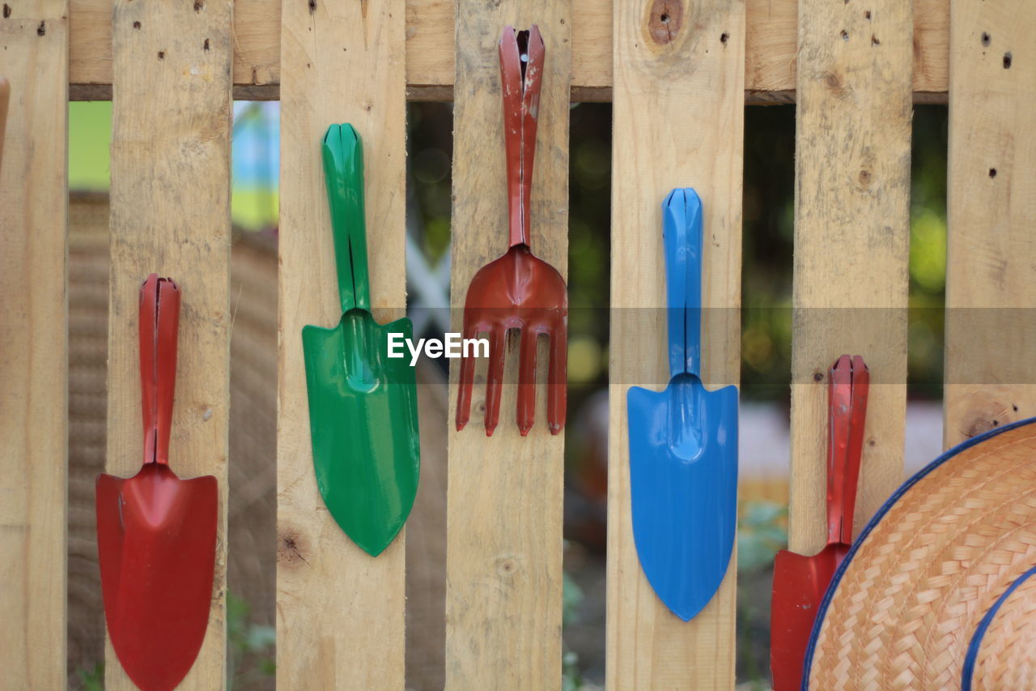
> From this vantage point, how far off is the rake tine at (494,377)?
32.4 in.
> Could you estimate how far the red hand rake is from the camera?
32.4 in.
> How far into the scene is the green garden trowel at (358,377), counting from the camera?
32.6 in.
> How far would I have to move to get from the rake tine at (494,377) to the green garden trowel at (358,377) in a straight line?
3.1 in.
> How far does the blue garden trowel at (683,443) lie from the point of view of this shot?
32.6 in.
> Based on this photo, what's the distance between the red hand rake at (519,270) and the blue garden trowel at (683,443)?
5.5 in.
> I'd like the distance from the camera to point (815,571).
32.4 in.
